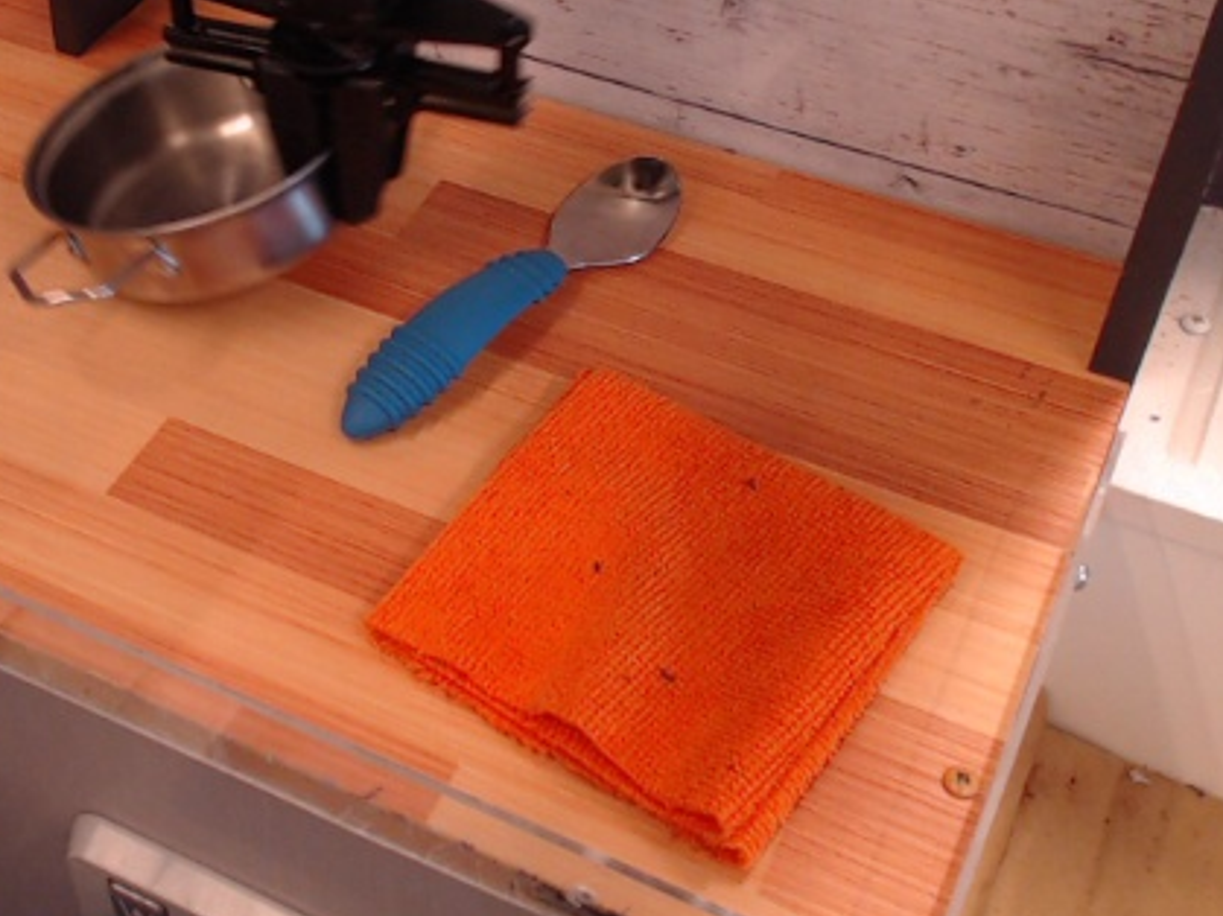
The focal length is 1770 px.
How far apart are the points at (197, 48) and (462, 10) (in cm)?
7.7
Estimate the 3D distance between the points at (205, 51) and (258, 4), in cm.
3.1
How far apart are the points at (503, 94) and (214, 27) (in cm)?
8.2
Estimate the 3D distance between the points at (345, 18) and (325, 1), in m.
0.007
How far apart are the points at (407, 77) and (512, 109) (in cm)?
2.9
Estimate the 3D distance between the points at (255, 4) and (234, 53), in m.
0.025
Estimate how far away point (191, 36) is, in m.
0.477
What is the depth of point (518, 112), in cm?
45.9
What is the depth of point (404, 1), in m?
0.452
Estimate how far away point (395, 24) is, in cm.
44.5
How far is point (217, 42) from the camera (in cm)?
47.5
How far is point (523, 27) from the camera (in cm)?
44.4
